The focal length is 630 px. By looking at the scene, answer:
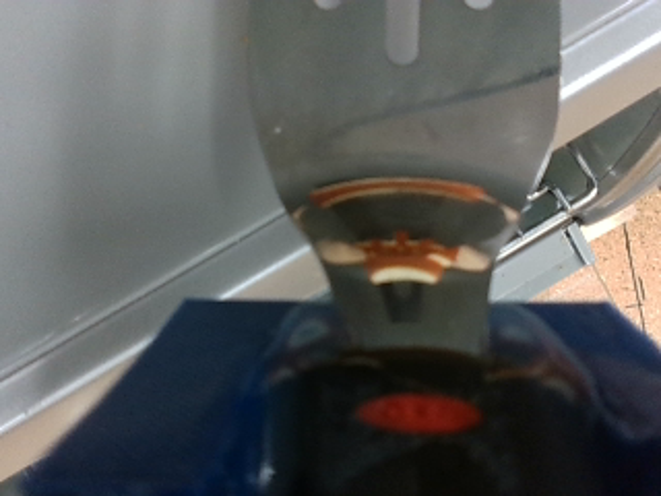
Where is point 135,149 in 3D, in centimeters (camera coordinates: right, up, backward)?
(-4.1, 1.9, -12.6)

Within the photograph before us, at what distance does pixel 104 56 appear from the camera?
0.128m

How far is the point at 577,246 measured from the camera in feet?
1.005

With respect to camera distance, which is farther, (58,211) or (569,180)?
(569,180)

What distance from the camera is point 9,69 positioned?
0.419ft

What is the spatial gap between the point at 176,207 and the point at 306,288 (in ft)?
0.115

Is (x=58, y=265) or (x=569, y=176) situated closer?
(x=58, y=265)

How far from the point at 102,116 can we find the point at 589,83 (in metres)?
0.103

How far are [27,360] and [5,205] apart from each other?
3.1 cm

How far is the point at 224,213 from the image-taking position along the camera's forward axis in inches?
4.96

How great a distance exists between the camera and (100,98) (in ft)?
0.416

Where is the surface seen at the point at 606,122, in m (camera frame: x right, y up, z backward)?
(0.094, 0.044, -0.225)

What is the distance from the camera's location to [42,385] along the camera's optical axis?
126mm

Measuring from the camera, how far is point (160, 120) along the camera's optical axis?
12.6 centimetres

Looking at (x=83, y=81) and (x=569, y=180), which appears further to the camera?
(x=569, y=180)

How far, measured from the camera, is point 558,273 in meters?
0.306

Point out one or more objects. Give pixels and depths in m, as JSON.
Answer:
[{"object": "oven roof", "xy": [124, 187], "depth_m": 0.126}]

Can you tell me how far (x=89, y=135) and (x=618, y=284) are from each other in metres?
0.329
